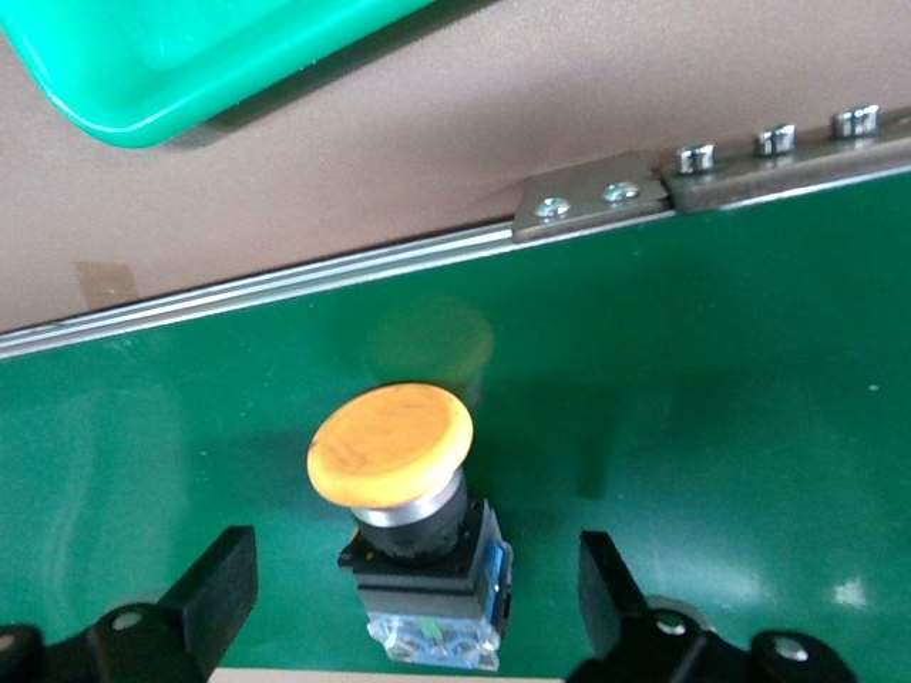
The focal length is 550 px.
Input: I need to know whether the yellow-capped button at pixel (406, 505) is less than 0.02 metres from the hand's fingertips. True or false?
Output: false
